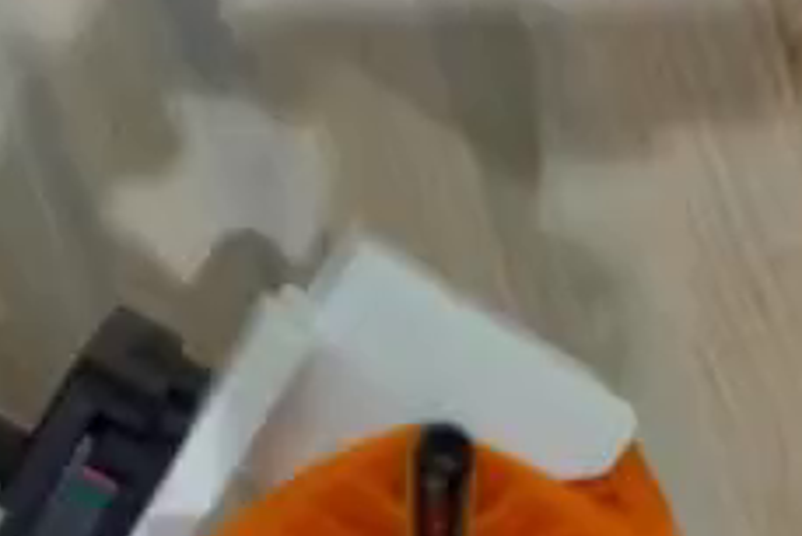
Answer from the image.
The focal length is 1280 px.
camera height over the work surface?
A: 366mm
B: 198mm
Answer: A
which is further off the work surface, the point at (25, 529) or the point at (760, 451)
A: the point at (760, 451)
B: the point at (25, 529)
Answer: B
